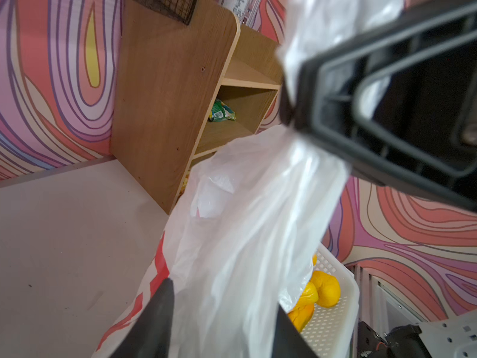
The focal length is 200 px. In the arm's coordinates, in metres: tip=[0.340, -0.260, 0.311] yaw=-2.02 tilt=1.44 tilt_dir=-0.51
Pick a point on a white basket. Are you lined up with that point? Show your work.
White basket: at (327, 332)
Where the gripper would land if lowered vertically: (211, 291)
Error right in the image ≈ 0.310 m
Error up in the image ≈ 0.091 m (measured parallel to the ground, though from here the point appears below the landing spot)
Image right, in the arm's axes = (cos(yaw), sin(yaw)) = (cos(-2.02), sin(-2.02)) = (-0.434, -0.901)
Image up, in the arm's axes = (-sin(yaw), cos(yaw)) = (0.901, -0.434)
Move = error right × image right + error up × image up = 0.310 × (-0.434, -0.901) + 0.091 × (0.901, -0.434) = (-0.053, -0.319) m
Goal = tip + move = (0.340, -0.260) + (-0.053, -0.319) = (0.287, -0.579) m
Distance to move = √((-0.053)² + (-0.319)²) = 0.323 m
Lined up (within 0.02 m)? 0.323 ≥ 0.02, so no
